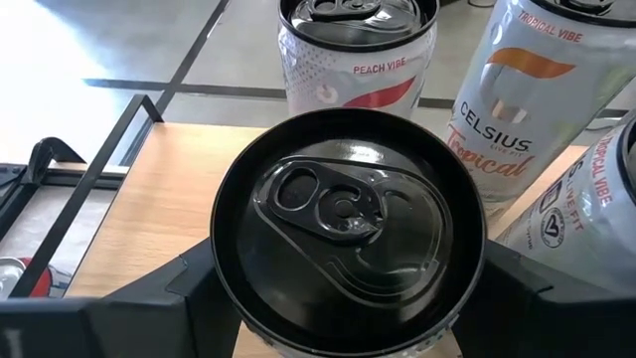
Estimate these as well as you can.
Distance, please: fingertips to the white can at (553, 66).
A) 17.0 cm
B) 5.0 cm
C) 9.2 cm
C) 9.2 cm
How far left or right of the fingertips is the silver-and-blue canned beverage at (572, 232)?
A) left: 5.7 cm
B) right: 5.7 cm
B) right: 5.7 cm
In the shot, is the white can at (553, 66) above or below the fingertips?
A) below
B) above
B) above
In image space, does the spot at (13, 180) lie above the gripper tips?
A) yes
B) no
A) yes
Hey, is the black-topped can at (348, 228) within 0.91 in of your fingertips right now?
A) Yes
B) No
B) No
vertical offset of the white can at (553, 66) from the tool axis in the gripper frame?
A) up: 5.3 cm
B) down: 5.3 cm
A) up: 5.3 cm
